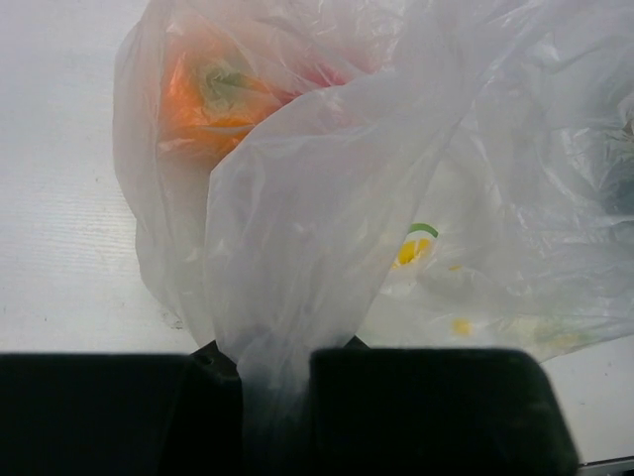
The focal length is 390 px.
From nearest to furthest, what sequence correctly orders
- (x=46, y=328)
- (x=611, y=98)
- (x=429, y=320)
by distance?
(x=46, y=328) < (x=429, y=320) < (x=611, y=98)

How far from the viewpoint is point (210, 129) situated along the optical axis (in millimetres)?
279

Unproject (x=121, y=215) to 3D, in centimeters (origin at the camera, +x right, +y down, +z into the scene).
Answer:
(-14.2, -2.1, 28.5)

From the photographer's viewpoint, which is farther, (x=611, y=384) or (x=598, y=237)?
(x=611, y=384)

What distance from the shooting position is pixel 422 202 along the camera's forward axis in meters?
0.342

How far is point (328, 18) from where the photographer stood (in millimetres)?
331

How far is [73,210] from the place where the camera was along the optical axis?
276mm

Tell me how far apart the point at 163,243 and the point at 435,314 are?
0.743 feet

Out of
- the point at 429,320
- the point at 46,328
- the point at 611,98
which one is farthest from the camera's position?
the point at 611,98

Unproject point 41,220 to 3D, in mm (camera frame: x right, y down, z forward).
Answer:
(-191, -17, 269)

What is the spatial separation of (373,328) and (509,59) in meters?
0.285

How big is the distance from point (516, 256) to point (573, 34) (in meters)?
0.228

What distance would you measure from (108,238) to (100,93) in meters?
0.112

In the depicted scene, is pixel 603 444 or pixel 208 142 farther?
pixel 603 444

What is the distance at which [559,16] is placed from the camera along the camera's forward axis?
0.370 metres

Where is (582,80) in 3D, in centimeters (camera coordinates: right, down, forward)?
(26.5, -16.1, 37.6)

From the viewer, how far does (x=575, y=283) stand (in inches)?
13.59

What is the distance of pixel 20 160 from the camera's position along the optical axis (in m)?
0.271

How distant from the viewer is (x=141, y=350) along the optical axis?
0.908ft

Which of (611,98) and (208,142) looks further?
(611,98)

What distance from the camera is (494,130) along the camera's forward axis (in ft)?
1.186

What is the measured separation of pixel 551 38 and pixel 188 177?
0.367m

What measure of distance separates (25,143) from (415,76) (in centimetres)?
31.3
